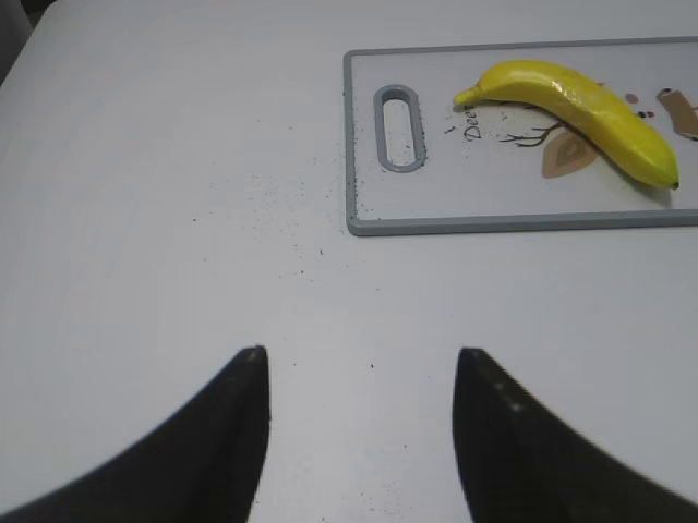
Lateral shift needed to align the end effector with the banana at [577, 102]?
178 mm to the right to line up with the banana at [577, 102].
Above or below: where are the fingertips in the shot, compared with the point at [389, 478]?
The fingertips appear above the point at [389, 478] in the shot.
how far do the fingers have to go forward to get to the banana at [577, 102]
350 mm from the fingertips.
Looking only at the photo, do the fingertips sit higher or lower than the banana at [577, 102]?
The fingertips are lower in the photo.
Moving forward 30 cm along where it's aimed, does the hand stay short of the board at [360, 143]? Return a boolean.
True
